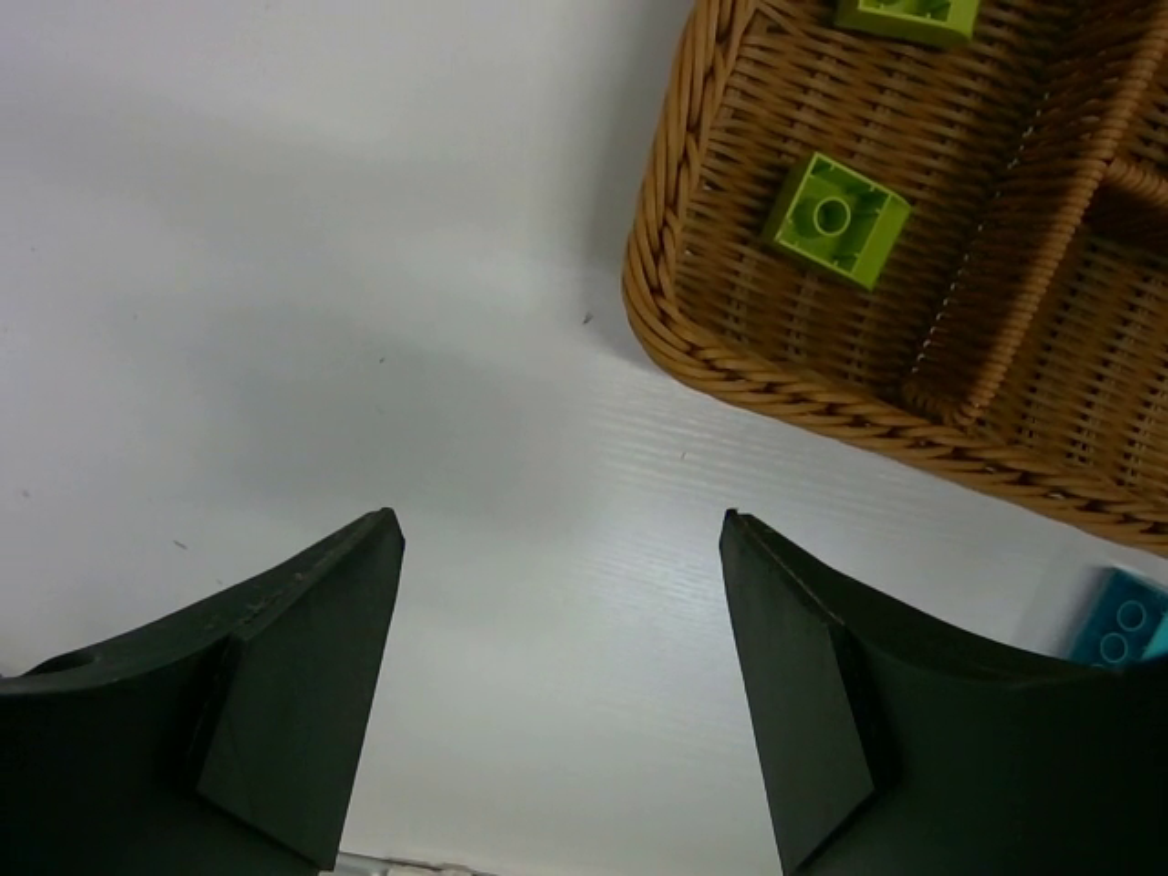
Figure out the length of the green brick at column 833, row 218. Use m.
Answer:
0.045 m
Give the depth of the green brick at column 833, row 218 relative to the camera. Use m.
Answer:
0.249 m
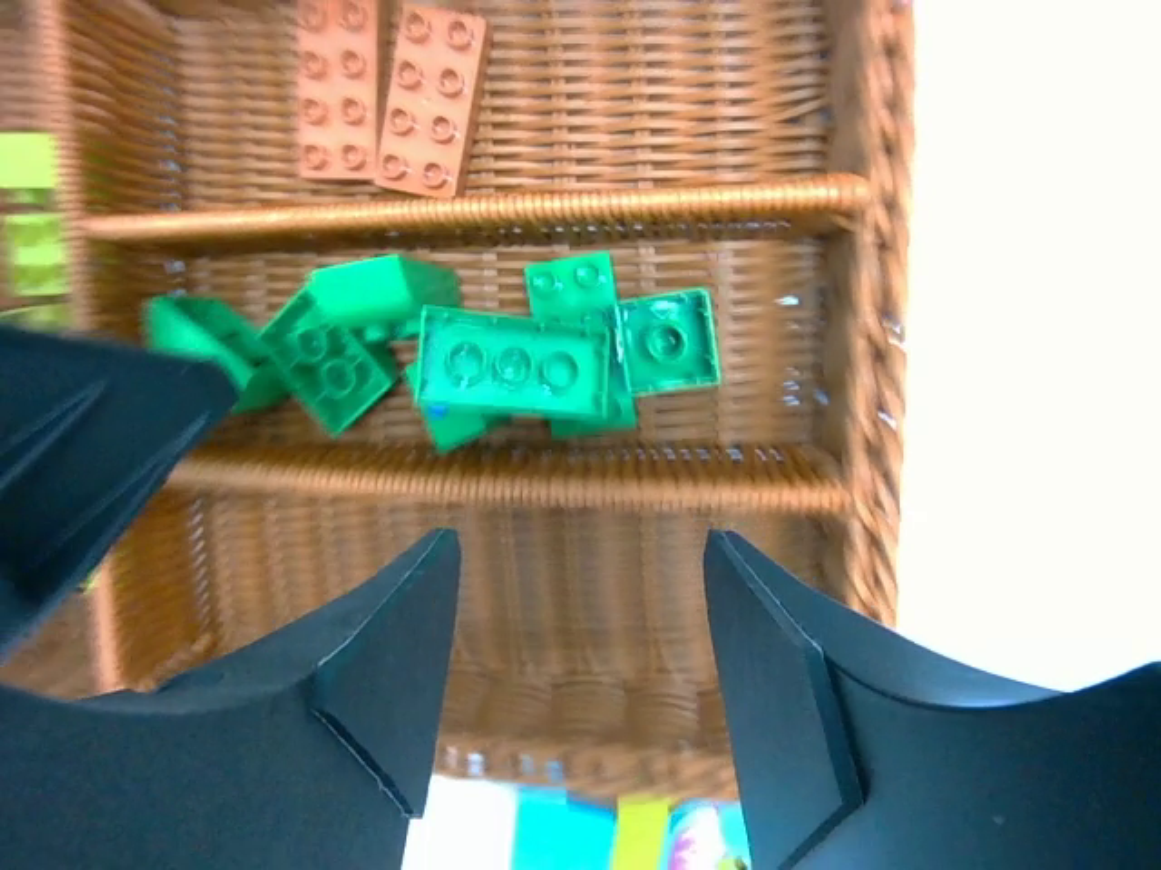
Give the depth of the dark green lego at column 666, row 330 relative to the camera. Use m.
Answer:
0.246 m
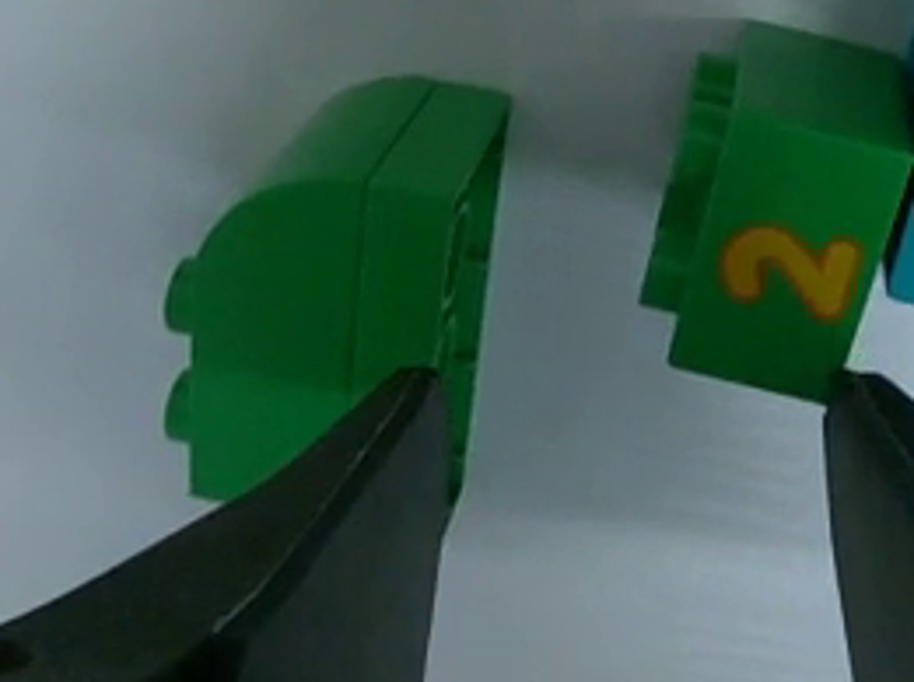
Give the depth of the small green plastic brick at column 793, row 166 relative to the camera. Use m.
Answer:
0.140 m
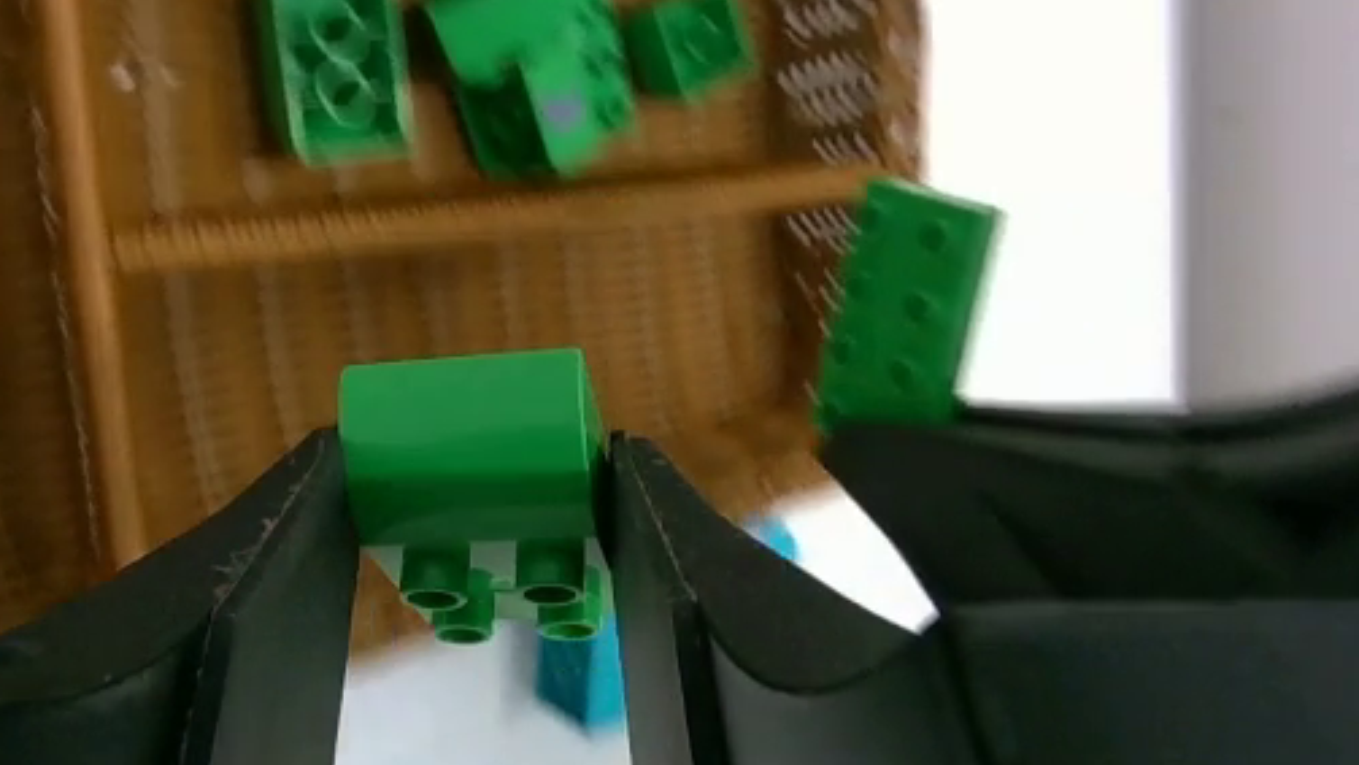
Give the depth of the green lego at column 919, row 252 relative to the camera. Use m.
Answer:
0.229 m
